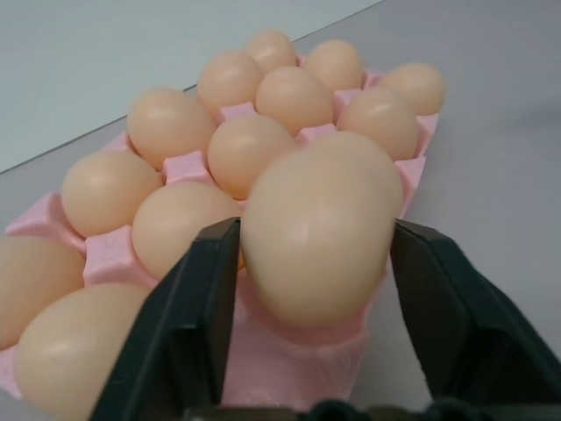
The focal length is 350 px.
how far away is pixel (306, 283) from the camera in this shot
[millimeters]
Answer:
84
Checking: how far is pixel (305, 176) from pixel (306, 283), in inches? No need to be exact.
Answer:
1
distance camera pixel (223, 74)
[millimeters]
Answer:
182
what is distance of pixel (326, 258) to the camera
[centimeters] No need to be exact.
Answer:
8
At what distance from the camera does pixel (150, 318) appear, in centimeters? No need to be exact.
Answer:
6
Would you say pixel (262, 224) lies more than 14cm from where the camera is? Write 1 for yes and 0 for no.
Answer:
0
